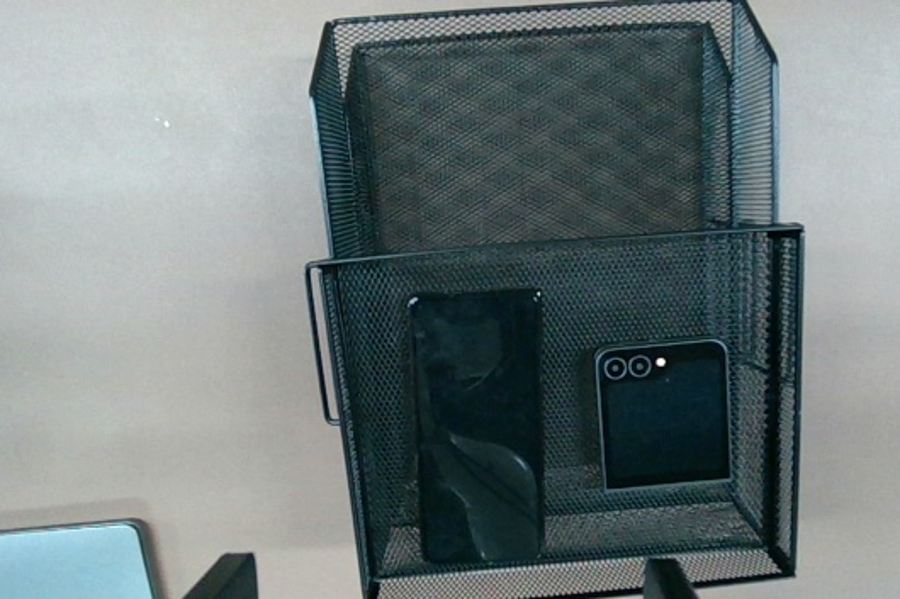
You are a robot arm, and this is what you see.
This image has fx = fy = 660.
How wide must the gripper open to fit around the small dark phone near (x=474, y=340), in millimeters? 67 mm.
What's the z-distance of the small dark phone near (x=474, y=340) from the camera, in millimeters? 349 mm.
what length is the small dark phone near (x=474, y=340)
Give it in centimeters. 15.5 cm.
